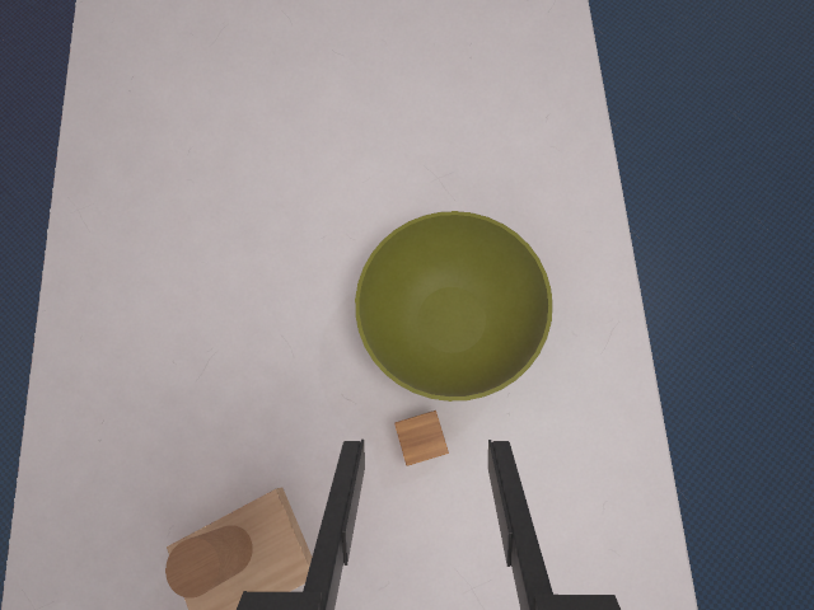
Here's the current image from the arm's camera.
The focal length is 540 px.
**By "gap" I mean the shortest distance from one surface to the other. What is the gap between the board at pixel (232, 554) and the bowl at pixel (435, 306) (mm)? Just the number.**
118

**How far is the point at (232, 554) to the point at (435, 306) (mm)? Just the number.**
225

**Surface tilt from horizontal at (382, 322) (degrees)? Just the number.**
55

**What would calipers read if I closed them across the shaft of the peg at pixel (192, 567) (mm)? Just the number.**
33

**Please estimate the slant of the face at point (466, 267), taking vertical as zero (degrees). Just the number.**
50

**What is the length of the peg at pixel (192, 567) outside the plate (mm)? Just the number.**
59

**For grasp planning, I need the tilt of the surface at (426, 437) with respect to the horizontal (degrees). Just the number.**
0

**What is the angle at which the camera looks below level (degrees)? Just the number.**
75

